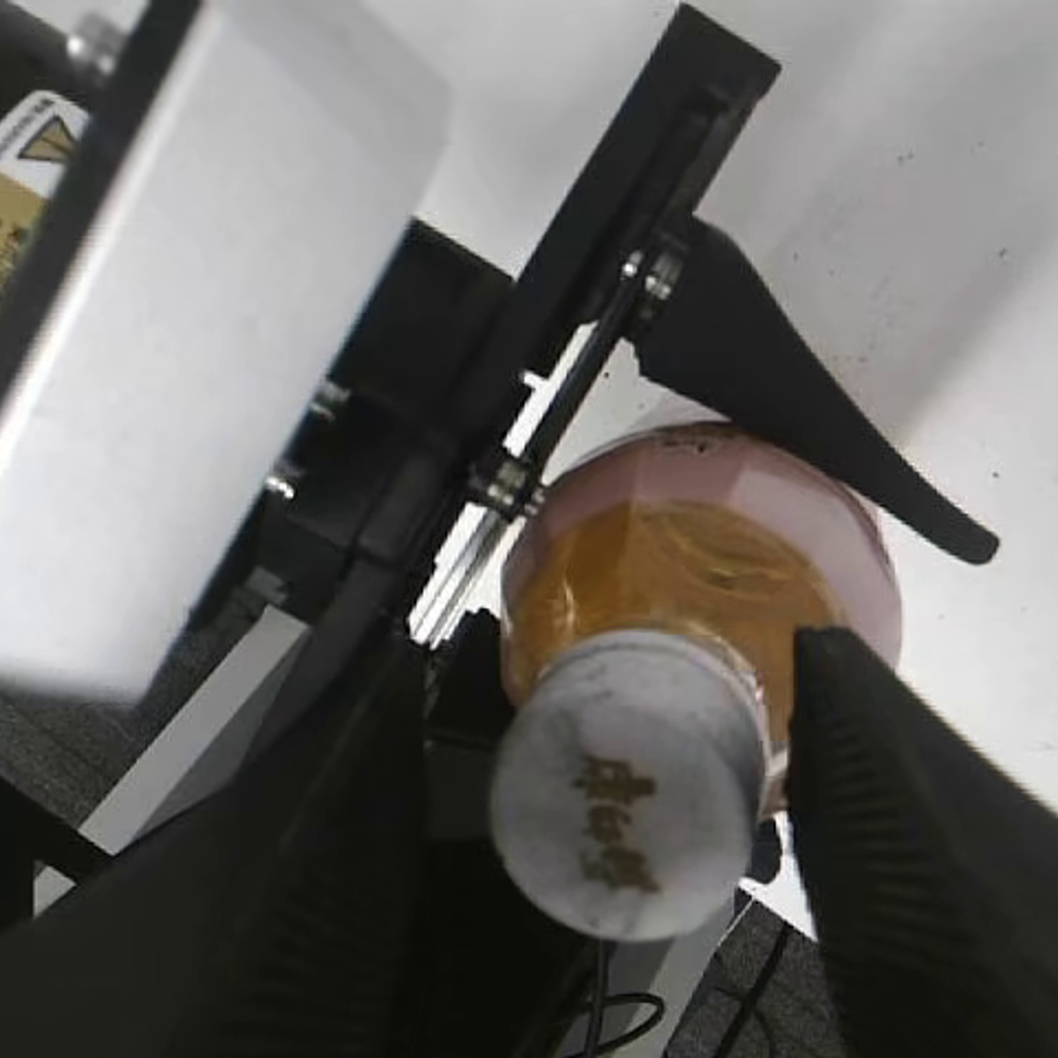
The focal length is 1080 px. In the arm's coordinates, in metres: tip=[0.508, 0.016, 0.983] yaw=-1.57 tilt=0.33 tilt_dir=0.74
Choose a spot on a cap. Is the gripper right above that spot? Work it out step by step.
Cap: pixel (627, 805)
Spot straight below the gripper: (609, 714)
Offset right in the image ≈ 0.003 m
Offset up in the image ≈ -0.008 m
Image right, in the arm's axes = (cos(yaw), sin(yaw)) = (cos(-1.57), sin(-1.57)) = (0.001, -1.000)
Image up, in the arm's axes = (-sin(yaw), cos(yaw)) = (1.000, 0.001)
Move = offset right × image right + offset up × image up = 0.003 × (0.001, -1.000) + (-0.008) × (1.000, 0.001) = (-0.008, -0.003) m
Goal = tip + move = (0.508, 0.016) + (-0.008, -0.003) = (0.500, 0.013) m
Distance to move = √((-0.008)² + (-0.003)²) = 0.009 m
Lined up (within 0.02 m)? 0.009 < 0.02, so yes
